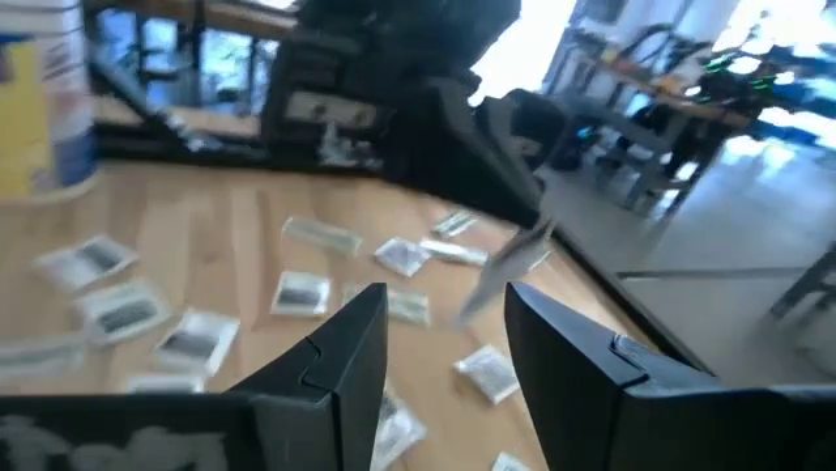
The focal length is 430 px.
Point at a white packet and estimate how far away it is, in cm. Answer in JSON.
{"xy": [486, 366], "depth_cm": 39.7}
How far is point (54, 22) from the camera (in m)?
0.34
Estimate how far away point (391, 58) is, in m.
0.22
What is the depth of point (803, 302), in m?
2.72
